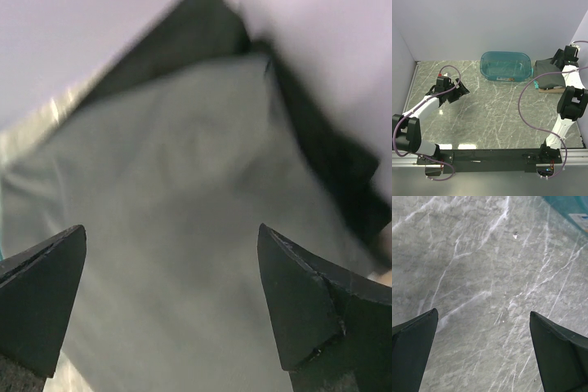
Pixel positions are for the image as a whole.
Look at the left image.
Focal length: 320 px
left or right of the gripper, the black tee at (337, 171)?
Going by the photo, right.
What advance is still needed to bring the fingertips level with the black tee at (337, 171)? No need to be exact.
6 centimeters along the approach axis.
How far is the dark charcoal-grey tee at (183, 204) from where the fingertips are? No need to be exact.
Around 7 centimeters, I'd say.
